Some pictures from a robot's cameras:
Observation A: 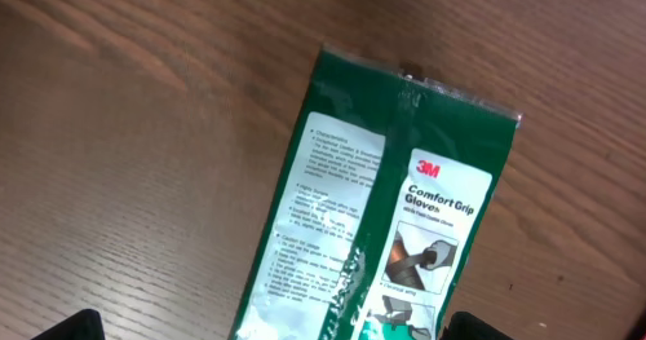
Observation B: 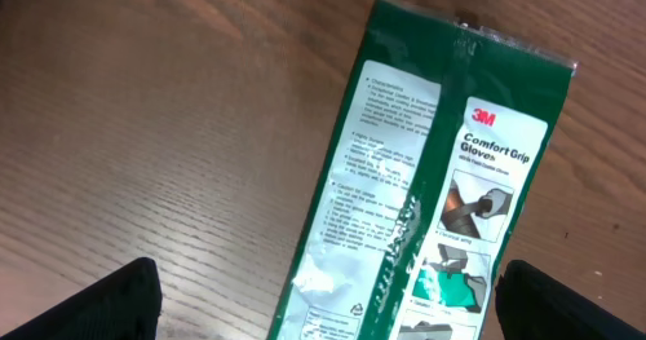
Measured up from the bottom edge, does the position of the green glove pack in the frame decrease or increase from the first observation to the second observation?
increase
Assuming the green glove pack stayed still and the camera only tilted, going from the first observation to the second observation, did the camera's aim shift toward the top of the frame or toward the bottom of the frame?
toward the bottom of the frame
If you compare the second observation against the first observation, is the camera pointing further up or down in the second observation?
down
